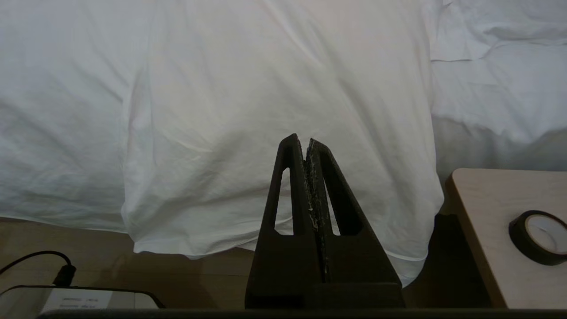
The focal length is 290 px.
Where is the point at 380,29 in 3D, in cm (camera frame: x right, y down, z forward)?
(10.6, -14.6, 31.8)

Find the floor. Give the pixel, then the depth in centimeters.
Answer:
[195,274], 74.4 centimeters

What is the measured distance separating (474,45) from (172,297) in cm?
80.1

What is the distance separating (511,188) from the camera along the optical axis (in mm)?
362

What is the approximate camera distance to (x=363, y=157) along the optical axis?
12.50 inches

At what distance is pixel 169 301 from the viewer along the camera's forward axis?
709mm

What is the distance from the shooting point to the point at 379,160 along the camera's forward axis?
32.4cm

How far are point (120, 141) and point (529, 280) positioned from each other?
1.544 feet

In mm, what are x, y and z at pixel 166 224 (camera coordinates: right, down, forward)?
(-149, 80, 361)

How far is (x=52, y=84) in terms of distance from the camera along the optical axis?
1.110 feet

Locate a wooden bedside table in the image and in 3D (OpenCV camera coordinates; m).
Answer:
(505, 235), at (0.247, 0.083, 0.320)

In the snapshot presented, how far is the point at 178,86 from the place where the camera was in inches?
12.36

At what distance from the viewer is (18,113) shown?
0.345 metres

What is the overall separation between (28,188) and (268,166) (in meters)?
0.331

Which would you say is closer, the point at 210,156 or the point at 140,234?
the point at 210,156

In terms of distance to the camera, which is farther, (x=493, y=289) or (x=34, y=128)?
(x=34, y=128)

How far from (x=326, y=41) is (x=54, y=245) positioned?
894mm

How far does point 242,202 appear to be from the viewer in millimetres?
351

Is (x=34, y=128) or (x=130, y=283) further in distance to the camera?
(x=130, y=283)
